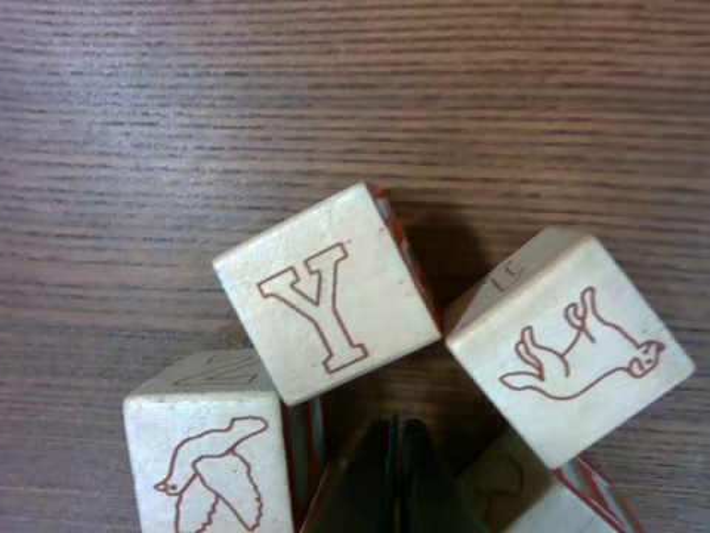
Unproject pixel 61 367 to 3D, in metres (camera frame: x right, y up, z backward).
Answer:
(-0.075, -0.026, -0.129)

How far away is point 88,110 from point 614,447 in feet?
0.48

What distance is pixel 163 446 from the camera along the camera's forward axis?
93 millimetres

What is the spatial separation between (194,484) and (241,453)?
0.038 feet

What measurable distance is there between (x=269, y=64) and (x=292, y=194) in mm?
30

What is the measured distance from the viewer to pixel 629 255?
0.10 metres

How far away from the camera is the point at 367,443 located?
0.08 meters

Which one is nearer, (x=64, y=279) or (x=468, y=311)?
(x=468, y=311)

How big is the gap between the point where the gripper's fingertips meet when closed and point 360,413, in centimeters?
2.3

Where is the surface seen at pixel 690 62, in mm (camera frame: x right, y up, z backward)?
(71, 43, -95)

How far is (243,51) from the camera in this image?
0.11 meters

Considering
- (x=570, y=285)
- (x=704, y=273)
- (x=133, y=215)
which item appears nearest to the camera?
(x=570, y=285)

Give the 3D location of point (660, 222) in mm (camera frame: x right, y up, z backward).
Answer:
(67, 10, -100)

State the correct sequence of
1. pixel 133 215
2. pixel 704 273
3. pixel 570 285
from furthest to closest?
1. pixel 133 215
2. pixel 704 273
3. pixel 570 285

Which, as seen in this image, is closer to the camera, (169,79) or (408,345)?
(408,345)

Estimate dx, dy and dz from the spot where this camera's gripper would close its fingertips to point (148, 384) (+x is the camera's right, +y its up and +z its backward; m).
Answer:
(-0.049, 0.011, -0.005)

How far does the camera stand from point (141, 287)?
12.2 centimetres

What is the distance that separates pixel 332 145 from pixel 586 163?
57 mm

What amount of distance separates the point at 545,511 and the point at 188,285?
0.09m

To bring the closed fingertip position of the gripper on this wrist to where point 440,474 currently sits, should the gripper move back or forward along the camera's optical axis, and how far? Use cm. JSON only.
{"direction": "back", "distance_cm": 2.6}

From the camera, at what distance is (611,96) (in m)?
0.10

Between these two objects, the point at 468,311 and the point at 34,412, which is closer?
the point at 468,311

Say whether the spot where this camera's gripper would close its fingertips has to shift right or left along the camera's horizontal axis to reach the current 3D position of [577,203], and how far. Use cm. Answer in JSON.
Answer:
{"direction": "right", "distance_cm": 4.1}

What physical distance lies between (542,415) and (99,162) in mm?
113

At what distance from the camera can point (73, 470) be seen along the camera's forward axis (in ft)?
0.43

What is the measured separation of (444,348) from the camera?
11.1 centimetres

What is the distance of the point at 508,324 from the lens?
3.07 inches
